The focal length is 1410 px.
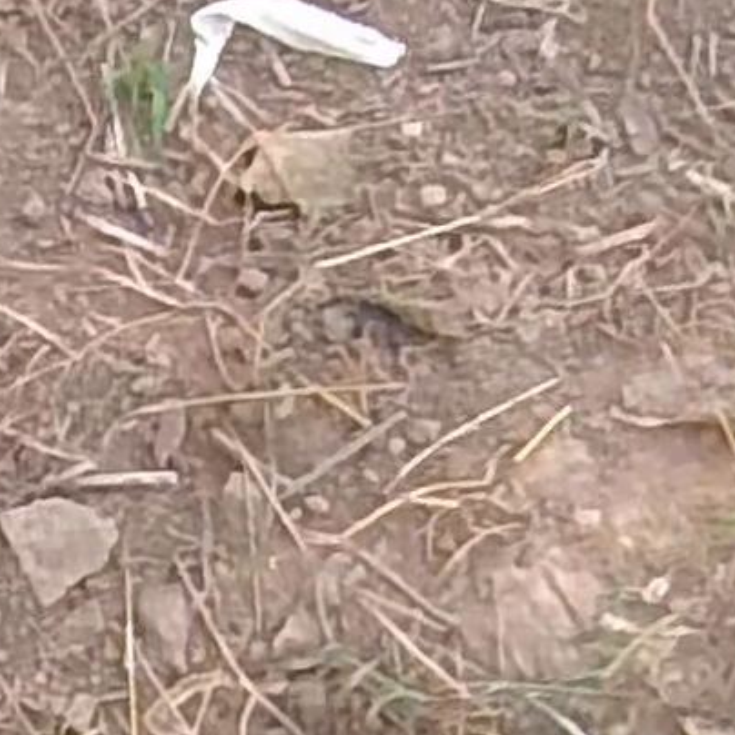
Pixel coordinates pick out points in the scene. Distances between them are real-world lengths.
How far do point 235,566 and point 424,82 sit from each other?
23.8 centimetres

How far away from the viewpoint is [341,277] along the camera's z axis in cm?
53.9

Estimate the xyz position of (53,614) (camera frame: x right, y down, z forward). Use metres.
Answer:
(-0.110, 0.087, 0.494)

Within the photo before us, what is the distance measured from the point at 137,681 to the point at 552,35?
333 millimetres

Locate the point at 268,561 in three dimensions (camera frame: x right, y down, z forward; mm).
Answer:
(-35, 68, 499)

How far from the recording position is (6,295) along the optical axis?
0.555 meters

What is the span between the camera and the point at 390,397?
0.516 metres

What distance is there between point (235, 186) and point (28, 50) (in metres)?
0.127

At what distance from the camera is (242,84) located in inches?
24.19

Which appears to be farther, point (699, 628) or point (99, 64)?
point (99, 64)

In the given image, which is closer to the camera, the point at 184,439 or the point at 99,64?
the point at 184,439

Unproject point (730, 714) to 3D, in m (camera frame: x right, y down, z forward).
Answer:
(0.121, 0.116, 0.484)

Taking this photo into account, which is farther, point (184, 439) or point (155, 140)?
point (155, 140)

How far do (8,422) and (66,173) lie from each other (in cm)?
12.4

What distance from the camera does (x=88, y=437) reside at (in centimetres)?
52.0

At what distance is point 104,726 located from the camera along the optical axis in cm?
48.0

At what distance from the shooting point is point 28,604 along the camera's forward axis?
49.4 cm

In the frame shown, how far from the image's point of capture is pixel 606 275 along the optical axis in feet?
1.843

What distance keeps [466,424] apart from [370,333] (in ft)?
0.165

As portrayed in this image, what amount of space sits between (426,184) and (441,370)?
3.73 inches

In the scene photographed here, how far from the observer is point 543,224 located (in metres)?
0.580
